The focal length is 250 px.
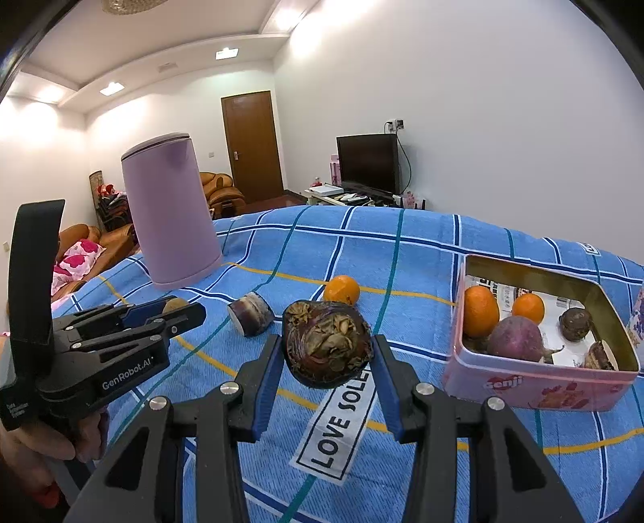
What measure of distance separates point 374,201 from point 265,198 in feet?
10.18

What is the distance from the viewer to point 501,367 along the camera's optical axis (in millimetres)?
125

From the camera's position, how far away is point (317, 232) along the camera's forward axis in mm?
354

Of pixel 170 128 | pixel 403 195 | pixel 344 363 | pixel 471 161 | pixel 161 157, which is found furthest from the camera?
pixel 170 128

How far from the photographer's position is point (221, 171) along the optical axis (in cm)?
372.6

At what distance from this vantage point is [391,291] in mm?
276

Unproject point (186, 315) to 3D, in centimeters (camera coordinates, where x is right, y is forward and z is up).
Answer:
(-10.3, 16.2, -2.8)

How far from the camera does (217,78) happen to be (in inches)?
113.67

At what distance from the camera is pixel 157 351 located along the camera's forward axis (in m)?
0.11

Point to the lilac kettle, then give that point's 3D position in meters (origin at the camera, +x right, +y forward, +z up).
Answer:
[172, 217], at (-0.219, 0.300, 0.087)

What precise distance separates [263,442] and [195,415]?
97 mm

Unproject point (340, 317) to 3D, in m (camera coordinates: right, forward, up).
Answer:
(0.007, 0.112, -0.018)

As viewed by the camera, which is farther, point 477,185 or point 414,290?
point 477,185

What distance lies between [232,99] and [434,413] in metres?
4.71

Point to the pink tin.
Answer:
[539, 386]

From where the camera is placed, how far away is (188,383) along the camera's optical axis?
0.593 ft

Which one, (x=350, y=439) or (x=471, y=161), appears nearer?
(x=350, y=439)

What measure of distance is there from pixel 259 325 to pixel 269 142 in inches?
176.95

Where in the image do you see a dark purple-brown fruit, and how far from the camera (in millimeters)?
(326, 346), 103 millimeters

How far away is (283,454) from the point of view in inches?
5.15
